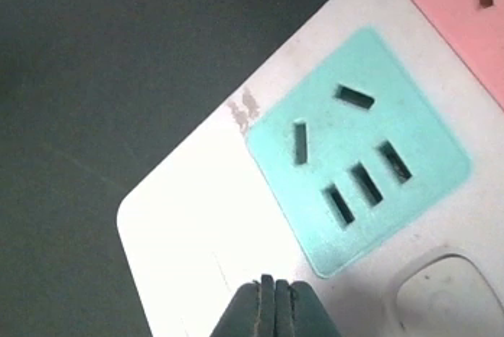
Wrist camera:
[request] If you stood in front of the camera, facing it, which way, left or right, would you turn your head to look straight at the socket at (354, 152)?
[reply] left
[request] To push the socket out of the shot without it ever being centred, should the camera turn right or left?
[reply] left
